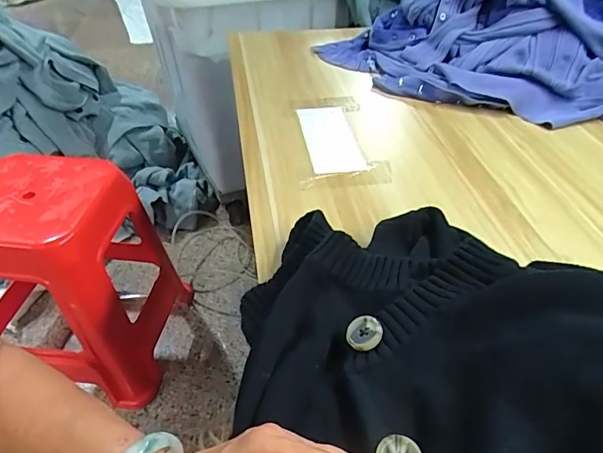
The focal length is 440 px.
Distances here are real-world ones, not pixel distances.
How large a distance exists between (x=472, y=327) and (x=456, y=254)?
7.9 cm

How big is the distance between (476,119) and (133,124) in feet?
4.292

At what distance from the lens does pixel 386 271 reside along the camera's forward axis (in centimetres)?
36.8

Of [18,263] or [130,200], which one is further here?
[130,200]

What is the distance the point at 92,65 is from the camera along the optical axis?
5.426ft

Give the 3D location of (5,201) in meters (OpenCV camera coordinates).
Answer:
(-0.616, -0.047, 0.935)

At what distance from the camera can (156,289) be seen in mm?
1316

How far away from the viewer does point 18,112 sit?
143.9cm

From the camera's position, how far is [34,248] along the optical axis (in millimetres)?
857

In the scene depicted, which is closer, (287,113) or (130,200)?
(287,113)

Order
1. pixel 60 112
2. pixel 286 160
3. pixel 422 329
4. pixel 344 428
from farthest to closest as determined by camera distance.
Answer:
1. pixel 60 112
2. pixel 286 160
3. pixel 422 329
4. pixel 344 428

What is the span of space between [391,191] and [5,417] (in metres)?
0.476

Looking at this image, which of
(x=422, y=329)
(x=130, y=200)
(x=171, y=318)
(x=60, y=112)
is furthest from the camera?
(x=60, y=112)

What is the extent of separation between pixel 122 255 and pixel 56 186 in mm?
369

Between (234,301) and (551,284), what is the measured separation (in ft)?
3.798

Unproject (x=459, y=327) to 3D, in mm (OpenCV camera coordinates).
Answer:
(107, 69, 290)

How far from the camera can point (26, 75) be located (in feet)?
4.686

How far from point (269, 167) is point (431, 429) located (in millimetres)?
458

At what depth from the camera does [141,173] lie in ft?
5.255

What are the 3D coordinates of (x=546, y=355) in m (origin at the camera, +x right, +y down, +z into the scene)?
(0.138, 0.073, 0.240)

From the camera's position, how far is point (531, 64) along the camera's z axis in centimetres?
79.4

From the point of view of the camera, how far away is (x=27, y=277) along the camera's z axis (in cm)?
87.3

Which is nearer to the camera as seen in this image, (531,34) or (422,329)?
(422,329)
